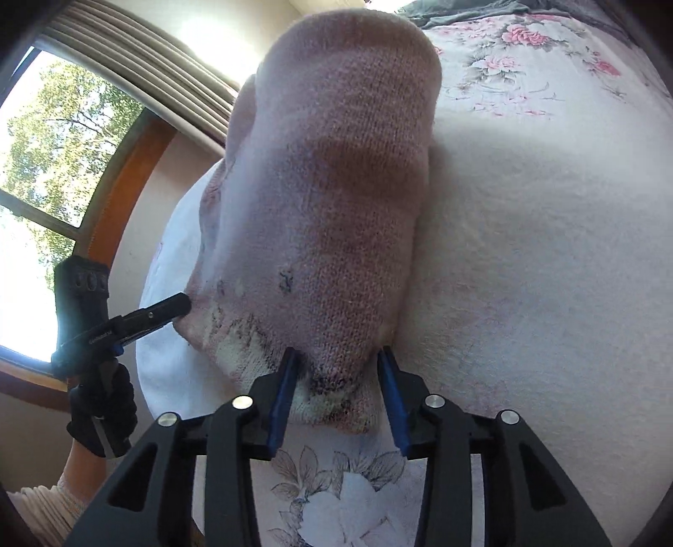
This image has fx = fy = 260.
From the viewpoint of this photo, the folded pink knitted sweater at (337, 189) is ten centimetres away.
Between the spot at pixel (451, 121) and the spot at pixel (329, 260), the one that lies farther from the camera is the spot at pixel (451, 121).
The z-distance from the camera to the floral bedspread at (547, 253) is nine centimetres.
